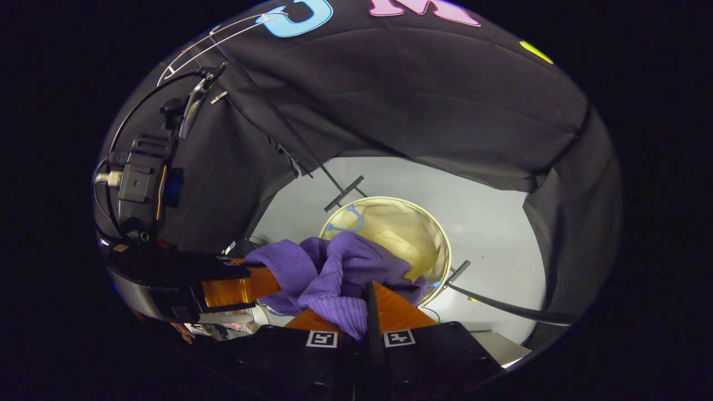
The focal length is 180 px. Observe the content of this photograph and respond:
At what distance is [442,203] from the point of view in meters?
0.898

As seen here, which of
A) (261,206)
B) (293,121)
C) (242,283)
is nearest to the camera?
(242,283)

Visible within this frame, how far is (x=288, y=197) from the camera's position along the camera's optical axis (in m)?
1.316

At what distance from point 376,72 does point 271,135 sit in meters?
0.725

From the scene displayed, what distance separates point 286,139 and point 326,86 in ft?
1.550

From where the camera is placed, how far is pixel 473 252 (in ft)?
2.468

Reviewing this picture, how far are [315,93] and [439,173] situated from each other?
2.770 ft

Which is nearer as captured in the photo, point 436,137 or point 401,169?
point 436,137

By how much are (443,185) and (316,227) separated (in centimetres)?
84.5

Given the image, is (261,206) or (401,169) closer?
(401,169)

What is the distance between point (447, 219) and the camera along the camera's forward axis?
2.825ft

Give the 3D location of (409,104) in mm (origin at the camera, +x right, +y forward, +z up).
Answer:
(218, 614, 480)

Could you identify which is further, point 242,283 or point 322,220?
point 322,220

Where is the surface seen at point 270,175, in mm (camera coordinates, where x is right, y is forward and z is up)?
(-626, 1161, 240)

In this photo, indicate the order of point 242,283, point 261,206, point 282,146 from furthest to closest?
point 261,206, point 282,146, point 242,283

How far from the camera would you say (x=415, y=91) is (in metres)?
0.538

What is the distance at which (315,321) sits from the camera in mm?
93

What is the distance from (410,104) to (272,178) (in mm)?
1051

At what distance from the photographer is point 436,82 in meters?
0.453

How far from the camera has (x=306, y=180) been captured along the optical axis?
130.3 centimetres

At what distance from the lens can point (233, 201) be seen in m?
1.007

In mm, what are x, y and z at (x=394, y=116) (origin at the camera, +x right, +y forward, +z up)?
(169, 709, 458)

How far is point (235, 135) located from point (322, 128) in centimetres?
54.0
